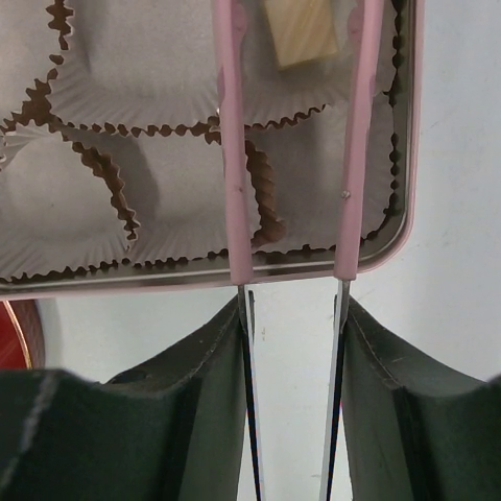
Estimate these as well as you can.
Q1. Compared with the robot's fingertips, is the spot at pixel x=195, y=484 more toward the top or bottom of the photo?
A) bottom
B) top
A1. A)

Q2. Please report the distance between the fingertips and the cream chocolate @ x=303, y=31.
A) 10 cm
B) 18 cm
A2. A)

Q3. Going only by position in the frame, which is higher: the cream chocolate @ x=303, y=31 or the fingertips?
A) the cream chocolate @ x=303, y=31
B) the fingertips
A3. A)

